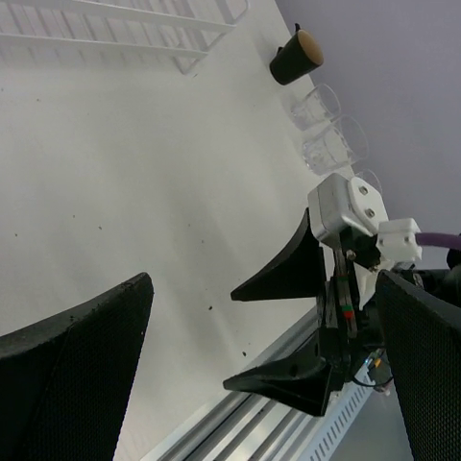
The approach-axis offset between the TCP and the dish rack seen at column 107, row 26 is 39.9 centimeters.
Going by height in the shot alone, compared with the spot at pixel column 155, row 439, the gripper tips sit higher.
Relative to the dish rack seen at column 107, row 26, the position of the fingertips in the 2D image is lower.
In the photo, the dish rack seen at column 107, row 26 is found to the left of the gripper.
